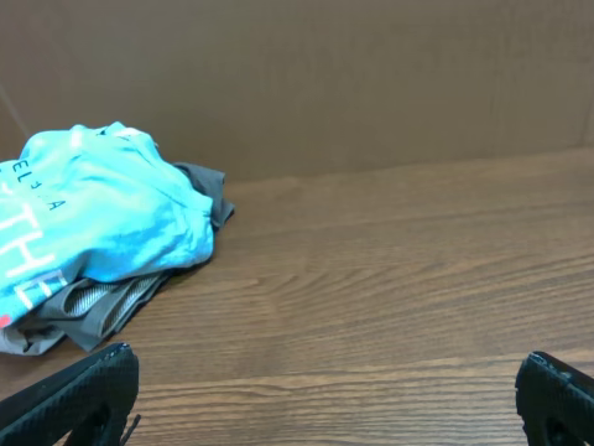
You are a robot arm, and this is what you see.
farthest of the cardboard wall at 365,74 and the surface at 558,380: The cardboard wall at 365,74.
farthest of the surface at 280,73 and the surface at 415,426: The surface at 280,73.
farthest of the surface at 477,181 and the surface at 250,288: The surface at 477,181.
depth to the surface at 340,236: 46 cm.
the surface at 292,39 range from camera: 51 cm.
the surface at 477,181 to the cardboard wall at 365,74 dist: 21 cm.
